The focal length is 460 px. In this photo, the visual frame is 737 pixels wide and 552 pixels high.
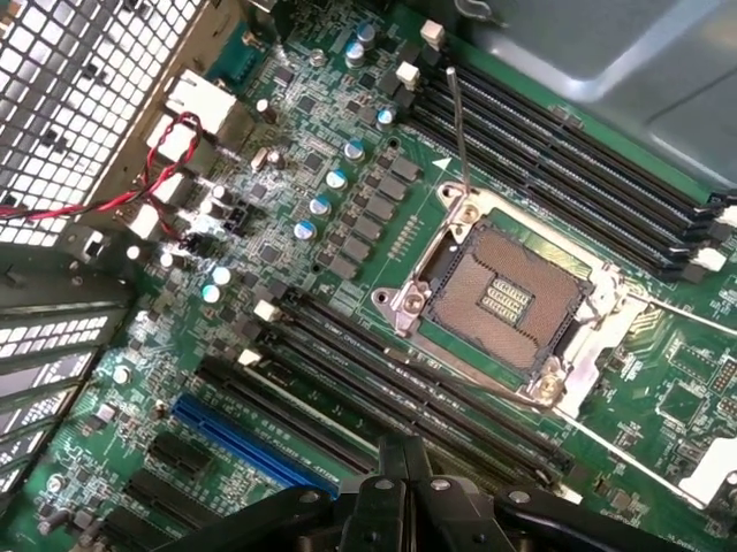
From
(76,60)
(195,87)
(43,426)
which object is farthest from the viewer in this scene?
(43,426)

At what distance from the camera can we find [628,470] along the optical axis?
7.94 inches

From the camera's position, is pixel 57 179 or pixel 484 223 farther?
pixel 484 223

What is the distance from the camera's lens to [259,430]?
20.6cm

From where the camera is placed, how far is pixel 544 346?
0.201 meters

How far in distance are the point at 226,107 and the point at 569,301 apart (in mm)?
166

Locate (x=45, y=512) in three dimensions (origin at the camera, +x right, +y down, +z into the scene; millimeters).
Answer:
(-149, 107, 207)

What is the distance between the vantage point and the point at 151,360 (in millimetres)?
207

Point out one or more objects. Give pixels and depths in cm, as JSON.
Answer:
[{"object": "CPU socket", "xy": [504, 301], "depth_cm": 20.2}]

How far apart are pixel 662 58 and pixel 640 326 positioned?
11.0 cm

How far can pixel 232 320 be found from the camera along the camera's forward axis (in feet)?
0.677

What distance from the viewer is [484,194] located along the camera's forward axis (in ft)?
0.663

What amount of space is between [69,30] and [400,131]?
126 millimetres

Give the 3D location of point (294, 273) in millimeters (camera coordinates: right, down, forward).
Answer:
(-33, -4, 206)

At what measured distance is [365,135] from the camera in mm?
205

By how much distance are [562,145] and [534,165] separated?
15mm

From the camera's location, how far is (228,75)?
20.0cm
